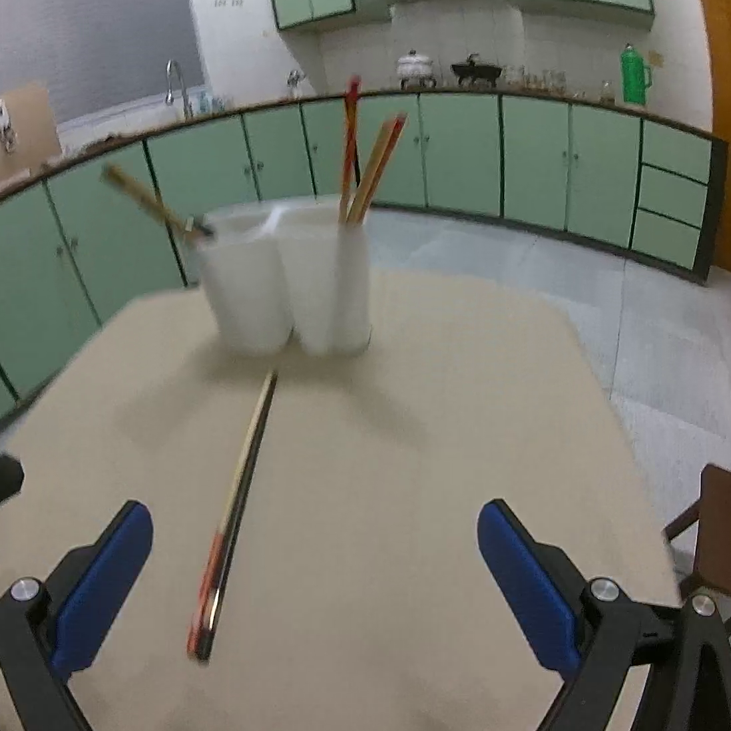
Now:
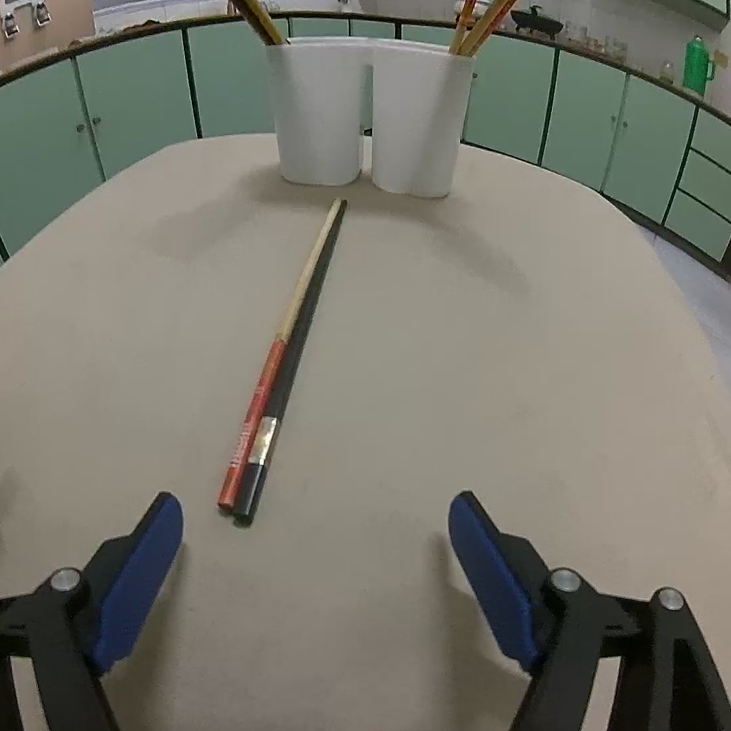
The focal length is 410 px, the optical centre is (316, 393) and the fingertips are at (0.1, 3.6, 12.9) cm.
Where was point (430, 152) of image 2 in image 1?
[342, 313]
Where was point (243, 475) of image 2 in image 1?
[201, 631]
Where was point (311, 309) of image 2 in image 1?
[244, 499]
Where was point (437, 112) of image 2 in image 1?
[339, 284]
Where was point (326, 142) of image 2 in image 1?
[255, 318]
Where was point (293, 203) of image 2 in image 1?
[233, 381]
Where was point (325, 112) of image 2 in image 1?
[249, 297]
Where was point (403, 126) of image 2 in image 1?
[314, 298]
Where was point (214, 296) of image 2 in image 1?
[174, 491]
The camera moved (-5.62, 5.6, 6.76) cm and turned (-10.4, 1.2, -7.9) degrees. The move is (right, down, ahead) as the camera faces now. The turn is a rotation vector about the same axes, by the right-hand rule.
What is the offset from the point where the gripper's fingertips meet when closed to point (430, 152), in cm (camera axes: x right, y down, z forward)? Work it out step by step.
In image 1: (342, 313)
Lens distortion: too large to triangulate
Estimated depth ~ 25.5 cm
Right of the camera ~ 8.4 cm
Down from the camera ~ -17.8 cm
From the fingertips = (right, down, depth) - fingertips = (8.4, -17.8, 25.5) - (0.1, 3.6, 12.9) = (8.3, -21.4, 12.6) cm
Is that point where the fingertips would close? no
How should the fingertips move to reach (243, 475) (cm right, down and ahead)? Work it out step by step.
In image 1: (201, 631)
Lens distortion: too large to triangulate
Estimated depth ~ 13.8 cm
Right of the camera = (x - centre x) * depth / focal length = (243 - 316) * 13.8 / 410 = -2.5 cm
Down from the camera = (y - centre y) * depth / focal length = (475 - 393) * 13.8 / 410 = 2.8 cm
From the fingertips = (right, down, depth) - fingertips = (-2.5, 2.8, 13.8) - (0.1, 3.6, 12.9) = (-2.6, -0.8, 0.9) cm
Is that point where the fingertips would close? maybe
